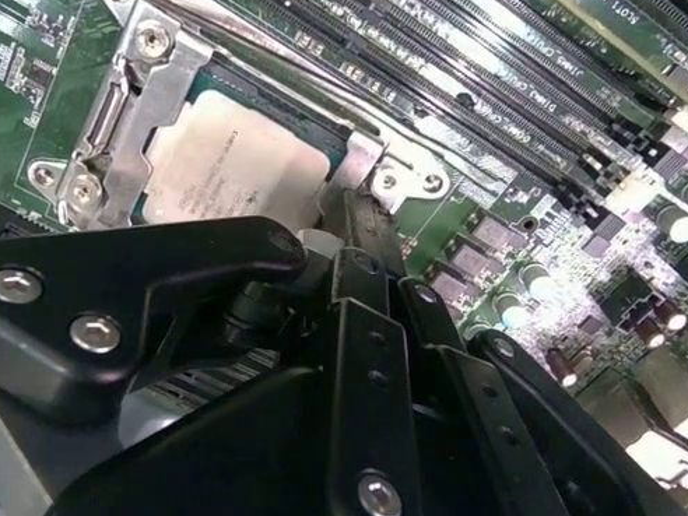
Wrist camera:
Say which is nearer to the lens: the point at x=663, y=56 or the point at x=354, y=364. point at x=354, y=364
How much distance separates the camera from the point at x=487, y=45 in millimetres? 139
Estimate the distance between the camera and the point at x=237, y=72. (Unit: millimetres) 138
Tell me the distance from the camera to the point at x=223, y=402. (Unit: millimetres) 76
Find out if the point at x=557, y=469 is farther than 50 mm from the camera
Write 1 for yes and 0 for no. 1
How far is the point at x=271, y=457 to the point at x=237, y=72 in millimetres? 101
